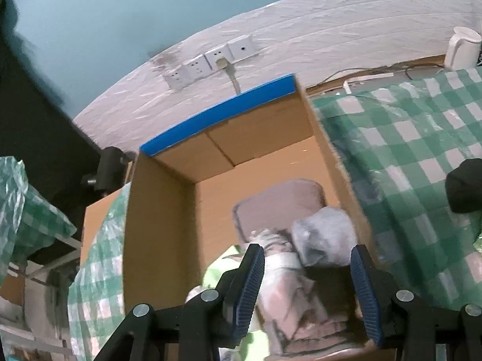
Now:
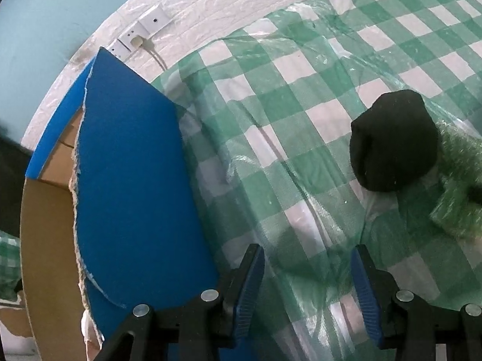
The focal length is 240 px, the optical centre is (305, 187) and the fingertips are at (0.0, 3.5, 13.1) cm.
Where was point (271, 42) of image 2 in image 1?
[391, 109]
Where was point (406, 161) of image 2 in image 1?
[479, 197]
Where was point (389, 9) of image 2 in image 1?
[461, 97]
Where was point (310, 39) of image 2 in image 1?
[417, 113]
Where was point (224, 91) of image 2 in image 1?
[367, 136]
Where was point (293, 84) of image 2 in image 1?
[409, 142]
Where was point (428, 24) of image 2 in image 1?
out of view
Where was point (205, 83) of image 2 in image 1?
[350, 127]
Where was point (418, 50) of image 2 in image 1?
[478, 131]
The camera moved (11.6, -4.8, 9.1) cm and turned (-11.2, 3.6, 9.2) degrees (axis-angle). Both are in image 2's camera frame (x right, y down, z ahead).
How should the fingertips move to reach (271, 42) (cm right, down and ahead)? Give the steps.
Same point in image 1: (391, 109)
Lens distortion: too large to triangulate
Depth ≈ 20.6 cm
Right of the camera ≈ -3.4 cm
Down from the camera ≈ -14.5 cm
Offset = (right, down, depth) - fingertips = (-3.4, -14.5, 20.6) - (0.0, 3.5, 13.1) = (-3.4, -18.0, 7.5) cm
Would the fingertips close on that exact spot? no
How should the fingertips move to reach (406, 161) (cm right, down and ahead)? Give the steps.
Same point in image 1: (479, 197)
Lens distortion: too large to triangulate
Depth ≈ 12.8 cm
Right of the camera ≈ 5.8 cm
Down from the camera ≈ -1.5 cm
Offset = (right, down, depth) - fingertips = (5.8, -1.5, 12.8) - (0.0, 3.5, 13.1) = (5.8, -5.0, -0.3) cm
Would the fingertips close on that exact spot? no
